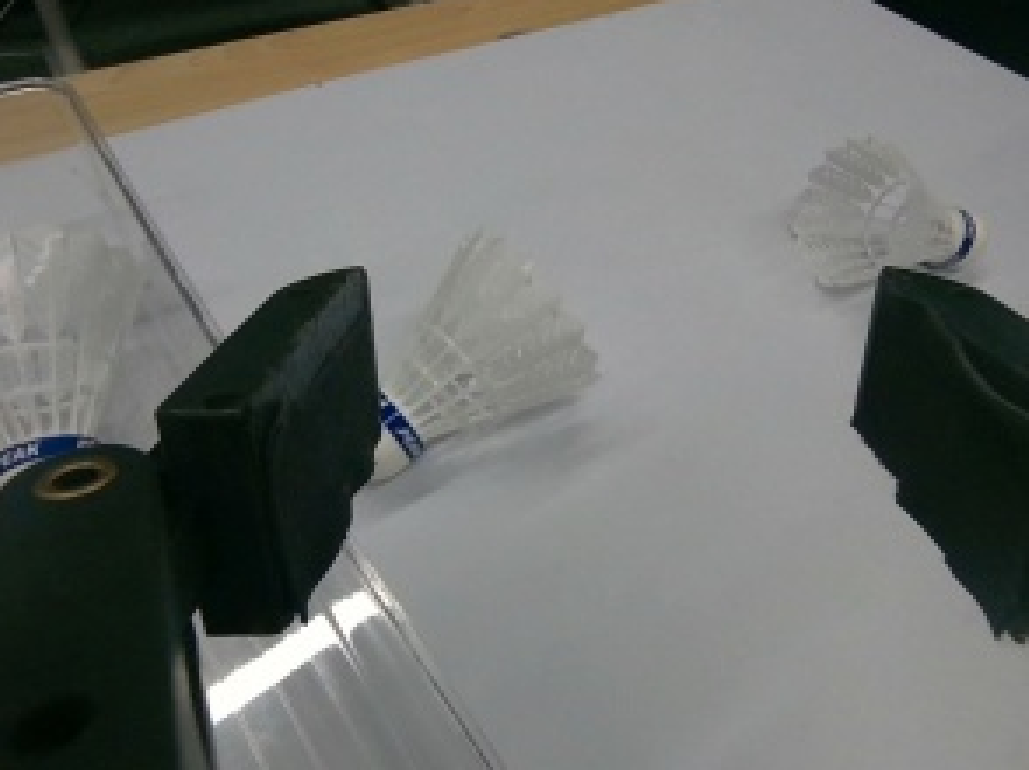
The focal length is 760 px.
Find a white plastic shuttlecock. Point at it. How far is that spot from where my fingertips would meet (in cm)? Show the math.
Where the fingertips would meet: pixel (634, 363), depth ≈ 11.2 cm
White plastic shuttlecock: pixel (873, 222), depth ≈ 33.1 cm
Ahead = object depth - fingertip depth = 33.1 - 11.2 = 21.9 cm
Right of the fingertips ≈ 12.4 cm
Down from the fingertips ≈ -5.8 cm
Distance = √(ahead² + right² + down²) = √(21.9² + 12.4² + (-5.8)²) = 25.8 cm
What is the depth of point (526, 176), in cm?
35.8
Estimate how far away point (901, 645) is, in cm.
22.0
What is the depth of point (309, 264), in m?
0.299
